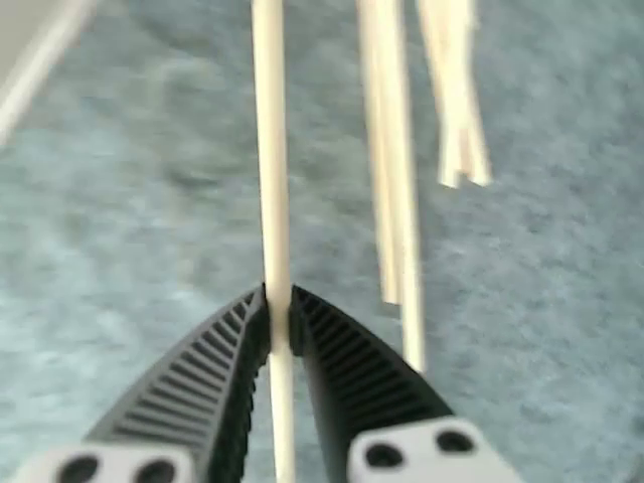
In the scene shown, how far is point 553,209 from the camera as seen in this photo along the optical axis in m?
0.16

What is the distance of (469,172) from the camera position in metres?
0.16

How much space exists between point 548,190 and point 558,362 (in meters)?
0.07

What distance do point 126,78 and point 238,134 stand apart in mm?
43

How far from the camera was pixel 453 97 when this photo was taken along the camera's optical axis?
155 millimetres

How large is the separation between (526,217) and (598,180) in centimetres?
2.6

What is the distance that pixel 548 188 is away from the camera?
16.1cm

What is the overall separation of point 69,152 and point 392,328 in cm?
13.7

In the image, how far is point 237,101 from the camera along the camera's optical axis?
15.9 centimetres

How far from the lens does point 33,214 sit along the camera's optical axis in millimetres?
175

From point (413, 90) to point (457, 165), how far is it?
3.0 centimetres

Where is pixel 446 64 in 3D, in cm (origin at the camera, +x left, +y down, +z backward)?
(-4.4, -5.7, -15.2)

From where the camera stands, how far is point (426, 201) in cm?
16.4

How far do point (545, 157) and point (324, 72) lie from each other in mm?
82

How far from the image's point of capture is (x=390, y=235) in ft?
0.55

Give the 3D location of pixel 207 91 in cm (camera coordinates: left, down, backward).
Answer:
(3.7, -5.1, -15.9)

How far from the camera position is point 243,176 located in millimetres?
165

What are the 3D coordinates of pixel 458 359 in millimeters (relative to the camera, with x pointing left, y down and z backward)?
(-56, 47, -179)
